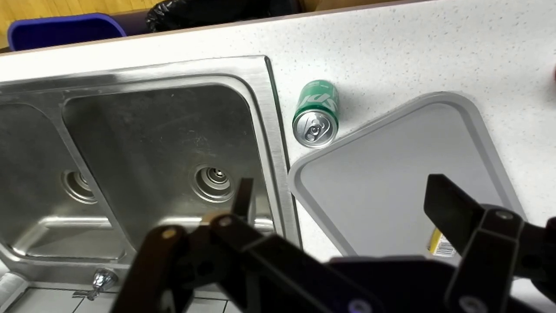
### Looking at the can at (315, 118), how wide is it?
0.050 m.

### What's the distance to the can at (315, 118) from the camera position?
0.378 m.

